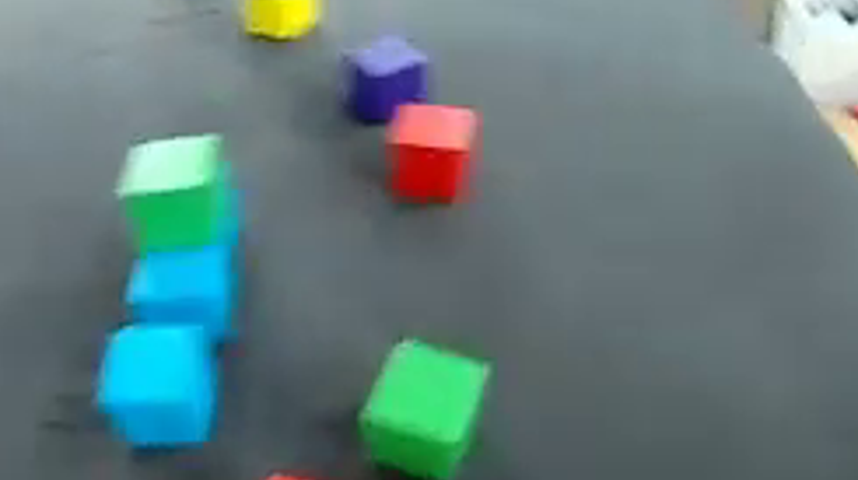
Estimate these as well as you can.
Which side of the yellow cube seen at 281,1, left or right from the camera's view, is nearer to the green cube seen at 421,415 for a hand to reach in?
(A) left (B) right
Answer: B
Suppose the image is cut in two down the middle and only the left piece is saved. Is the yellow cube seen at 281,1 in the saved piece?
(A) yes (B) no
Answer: A
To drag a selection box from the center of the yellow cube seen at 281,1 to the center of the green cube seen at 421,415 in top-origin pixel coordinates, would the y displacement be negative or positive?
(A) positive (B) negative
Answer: A
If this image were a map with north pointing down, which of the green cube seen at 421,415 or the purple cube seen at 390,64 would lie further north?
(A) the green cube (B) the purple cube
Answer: A
